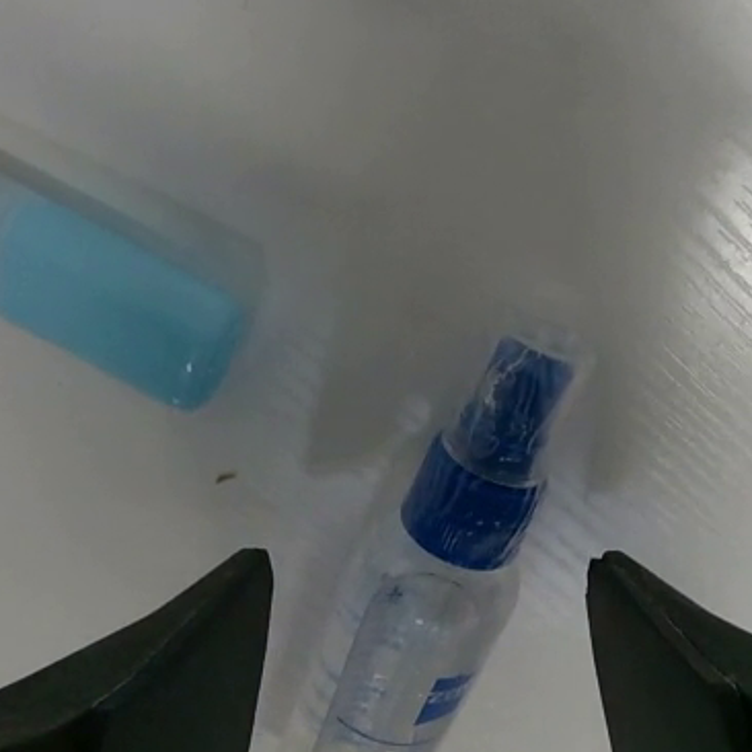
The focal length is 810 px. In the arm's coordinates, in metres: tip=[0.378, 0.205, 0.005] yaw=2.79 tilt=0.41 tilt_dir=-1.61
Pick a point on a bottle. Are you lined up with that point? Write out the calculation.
Bottle: pixel (430, 586)
Spot straight below the gripper: (427, 564)
Error right in the picture: about 0.002 m
Error up in the picture: about 0.002 m
Picture right, in the arm's axes = (cos(yaw), sin(yaw)) = (cos(2.79), sin(2.79)) = (-0.939, 0.344)
Picture up, in the arm's axes = (-sin(yaw), cos(yaw)) = (-0.344, -0.939)
Move = error right * picture right + error up * picture up = 0.002 * (-0.939, 0.344) + 0.002 * (-0.344, -0.939) = (-0.003, -0.001) m
Goal = tip + move = (0.378, 0.205) + (-0.003, -0.001) = (0.375, 0.204) m
Distance to move = sqrt((-0.003)^2 + (-0.001)^2) = 0.003 m
Lined up (within 0.02 m)? 0.003 < 0.02, so yes
